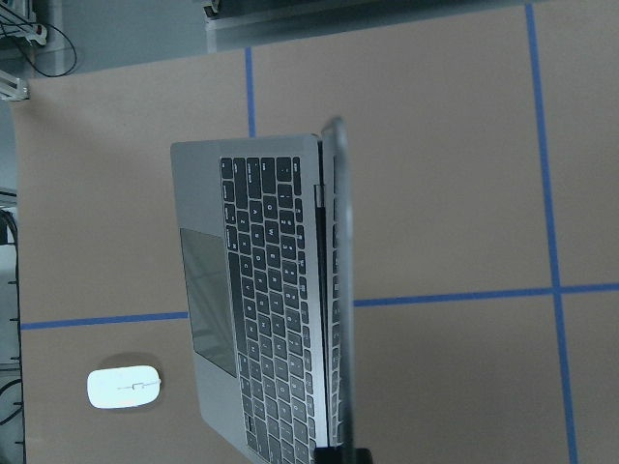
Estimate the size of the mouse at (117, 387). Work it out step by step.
Actual span: about 9.8 cm
Opposite edges: (87, 390), (161, 384)
Span in pixels = sqrt((161 - 87)^2 + (390 - 384)^2) = 74 px
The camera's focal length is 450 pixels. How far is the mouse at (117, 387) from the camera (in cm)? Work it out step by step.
Depth = focal length * actual span / span in pixels = 450 * 9.8 / 74 = 59.6 cm
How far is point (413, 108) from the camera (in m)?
0.558
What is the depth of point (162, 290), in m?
0.596
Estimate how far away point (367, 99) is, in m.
0.567
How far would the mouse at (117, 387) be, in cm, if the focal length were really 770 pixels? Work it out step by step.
Depth = focal length * actual span / span in pixels = 770 * 9.8 / 74 = 102.0 cm
